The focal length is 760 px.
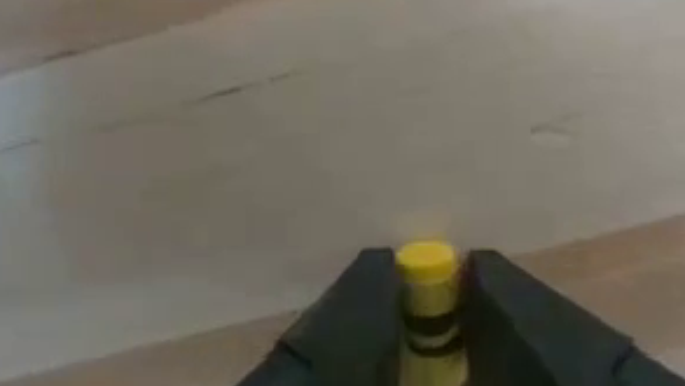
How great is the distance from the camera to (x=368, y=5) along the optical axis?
96 mm

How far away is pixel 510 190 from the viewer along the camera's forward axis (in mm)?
103

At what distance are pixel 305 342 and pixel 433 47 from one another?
42mm

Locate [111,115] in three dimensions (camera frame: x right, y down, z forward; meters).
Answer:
(-0.031, -0.010, 0.102)

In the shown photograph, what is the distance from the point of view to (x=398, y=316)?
0.09 m

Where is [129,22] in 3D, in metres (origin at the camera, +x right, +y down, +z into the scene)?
(-0.027, -0.022, 0.098)

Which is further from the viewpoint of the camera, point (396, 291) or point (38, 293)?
point (38, 293)

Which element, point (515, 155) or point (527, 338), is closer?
point (527, 338)

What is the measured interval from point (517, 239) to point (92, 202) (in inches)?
2.34

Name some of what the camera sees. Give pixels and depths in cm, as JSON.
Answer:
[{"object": "yellow crayon", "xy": [424, 281], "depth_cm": 10.6}]

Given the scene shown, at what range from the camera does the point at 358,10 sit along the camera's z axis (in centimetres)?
9.6

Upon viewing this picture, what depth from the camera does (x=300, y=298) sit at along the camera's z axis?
0.11 metres

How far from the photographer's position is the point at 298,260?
0.11 m

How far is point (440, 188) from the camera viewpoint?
104 mm

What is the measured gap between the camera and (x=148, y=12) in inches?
3.82

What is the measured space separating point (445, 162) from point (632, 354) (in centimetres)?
3.8

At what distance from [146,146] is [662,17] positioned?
0.07 m
